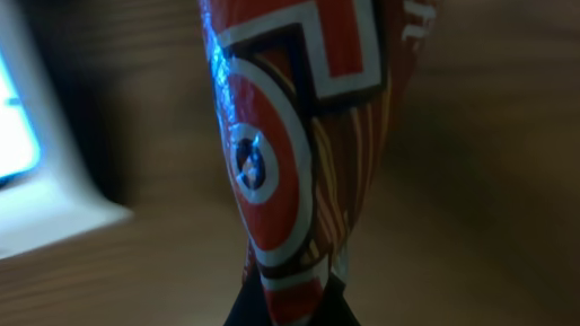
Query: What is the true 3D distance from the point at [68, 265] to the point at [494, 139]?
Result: 10.6 inches
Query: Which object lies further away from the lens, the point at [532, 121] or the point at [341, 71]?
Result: the point at [532, 121]
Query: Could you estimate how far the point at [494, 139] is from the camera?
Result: 9.0 inches
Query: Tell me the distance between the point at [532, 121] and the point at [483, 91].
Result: 1.4 inches
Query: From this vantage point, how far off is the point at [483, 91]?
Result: 9.2 inches
